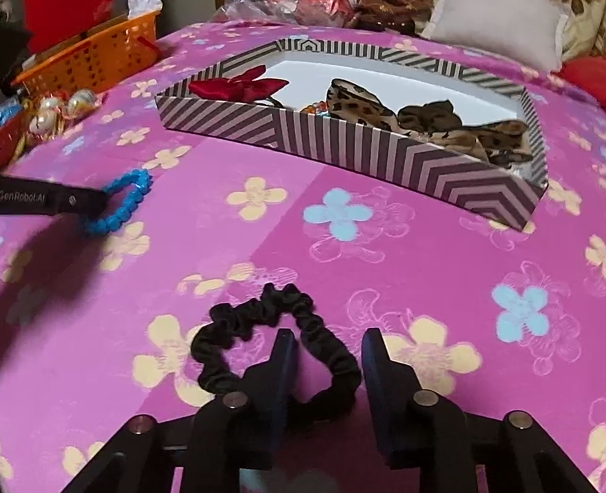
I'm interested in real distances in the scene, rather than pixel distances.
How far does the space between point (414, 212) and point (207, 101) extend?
0.584 feet

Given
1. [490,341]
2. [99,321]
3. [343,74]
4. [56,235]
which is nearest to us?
[490,341]

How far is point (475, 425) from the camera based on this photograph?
2.48 inches

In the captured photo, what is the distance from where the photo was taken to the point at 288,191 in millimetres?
198

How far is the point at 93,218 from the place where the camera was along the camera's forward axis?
19.3 cm

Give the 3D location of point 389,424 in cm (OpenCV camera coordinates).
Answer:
(2.1, 4.4, 6.7)

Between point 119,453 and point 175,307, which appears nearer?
point 119,453

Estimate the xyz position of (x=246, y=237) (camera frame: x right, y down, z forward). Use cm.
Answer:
(-3.1, -0.5, 17.3)

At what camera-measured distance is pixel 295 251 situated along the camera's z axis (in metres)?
0.164

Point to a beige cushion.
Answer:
(498,14)

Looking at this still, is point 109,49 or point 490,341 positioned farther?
point 109,49

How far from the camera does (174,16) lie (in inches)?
50.69

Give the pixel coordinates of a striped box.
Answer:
[369,143]

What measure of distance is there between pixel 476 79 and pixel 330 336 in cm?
33.9

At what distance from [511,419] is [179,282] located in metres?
0.155

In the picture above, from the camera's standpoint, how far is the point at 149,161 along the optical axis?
243 millimetres

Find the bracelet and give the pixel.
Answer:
(127, 198)

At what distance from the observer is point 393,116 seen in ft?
0.631

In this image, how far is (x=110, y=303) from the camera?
14.9 cm

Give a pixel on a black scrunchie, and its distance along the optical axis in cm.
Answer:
(268,306), 13.4 cm

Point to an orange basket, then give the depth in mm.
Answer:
(90, 55), 392 mm

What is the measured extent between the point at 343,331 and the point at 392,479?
0.066 meters
